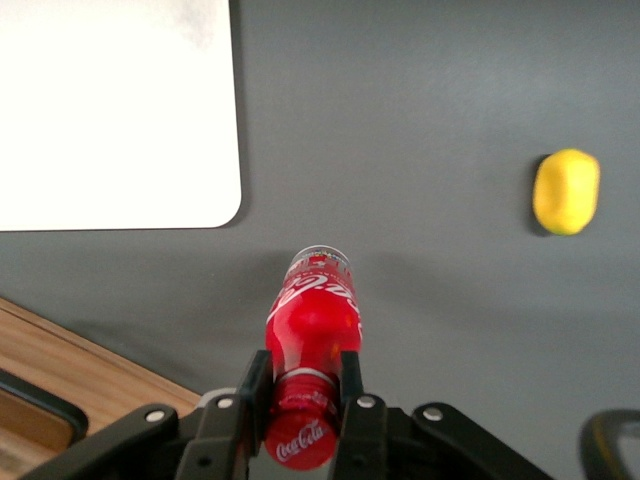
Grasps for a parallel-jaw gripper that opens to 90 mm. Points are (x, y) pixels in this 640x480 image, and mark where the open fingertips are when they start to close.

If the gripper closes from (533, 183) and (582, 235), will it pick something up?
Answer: No

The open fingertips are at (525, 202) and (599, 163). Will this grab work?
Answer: Yes

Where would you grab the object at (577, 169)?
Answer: [[518, 187], [603, 189]]

